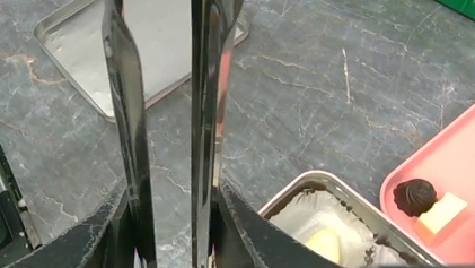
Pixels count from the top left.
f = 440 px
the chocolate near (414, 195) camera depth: 32.4 cm
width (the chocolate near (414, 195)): 2.9 cm
